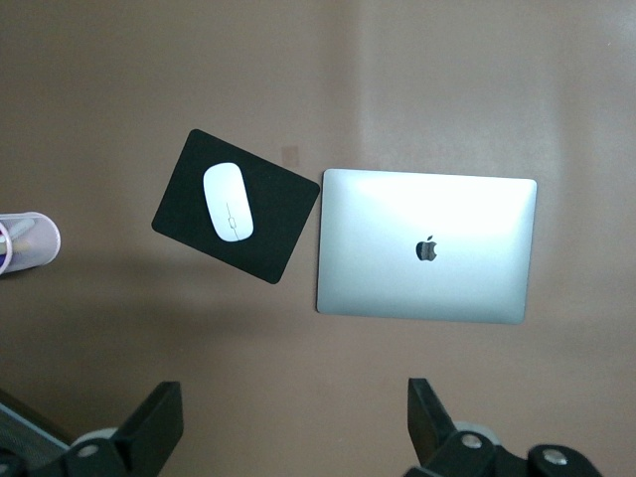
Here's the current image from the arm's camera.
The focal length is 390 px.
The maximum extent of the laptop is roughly 30.2cm.
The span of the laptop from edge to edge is 21.0cm.
